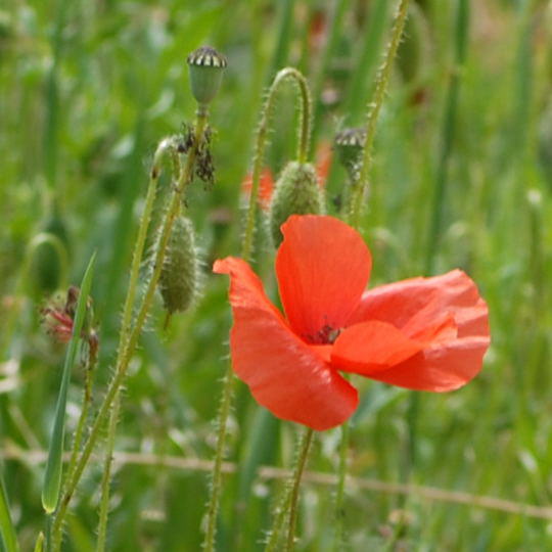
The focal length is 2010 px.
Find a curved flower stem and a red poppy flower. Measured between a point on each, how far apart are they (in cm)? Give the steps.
Curved flower stem: pixel (244, 256), depth ≈ 51.4 cm
Red poppy flower: pixel (347, 325), depth ≈ 51.3 cm
Offset across the image ≈ 3.2 cm
Depth offset = 51.4 - 51.3 = 0.1 cm
Total distance = √(offset across the image² + depth offset²) = √(3.2² + 0.1²) = 3.2 cm
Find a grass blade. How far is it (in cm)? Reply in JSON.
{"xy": [62, 399], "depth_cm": 45.5}
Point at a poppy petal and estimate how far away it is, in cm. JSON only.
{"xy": [280, 358], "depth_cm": 46.2}
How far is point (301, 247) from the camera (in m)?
0.493
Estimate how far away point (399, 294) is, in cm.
51.0
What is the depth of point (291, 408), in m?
0.457
